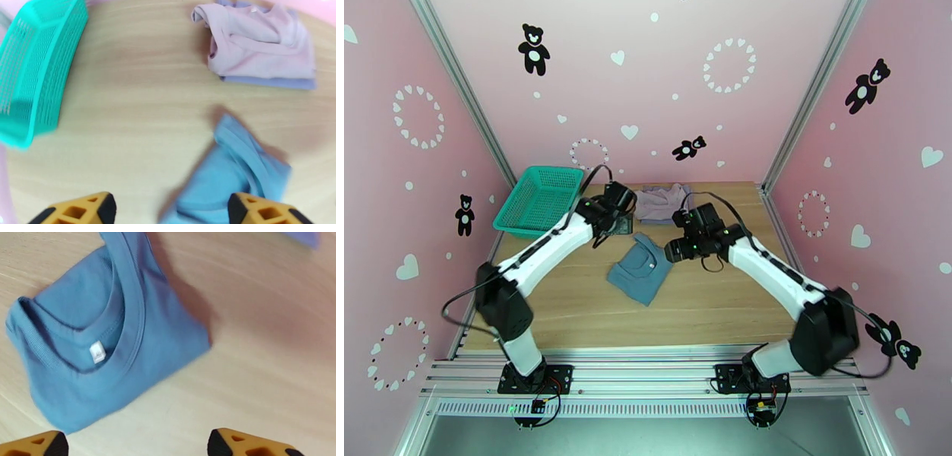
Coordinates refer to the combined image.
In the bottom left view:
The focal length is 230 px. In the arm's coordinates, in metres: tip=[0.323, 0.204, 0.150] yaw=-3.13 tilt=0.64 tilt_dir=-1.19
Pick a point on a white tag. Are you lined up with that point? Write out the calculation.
White tag: at (96, 351)
Spot straight below the gripper: (173, 392)
Offset right in the picture ≈ -0.077 m
Offset up in the picture ≈ 0.045 m
Picture right, in the arm's axes = (cos(yaw), sin(yaw)) = (cos(-3.13), sin(-3.13)) = (-1.000, -0.012)
Picture up, in the arm's axes = (-sin(yaw), cos(yaw)) = (0.012, -1.000)
Move = offset right · picture right + offset up · picture up = -0.077 · (-1.000, -0.012) + 0.045 · (0.012, -1.000) = (0.078, -0.044) m
Goal = tip + move = (0.323, 0.204) + (0.078, -0.044) = (0.401, 0.160) m
Length of the move = √(0.078² + (-0.044)²) = 0.090 m
Lined up (within 0.02 m)? 0.090 ≥ 0.02, so no
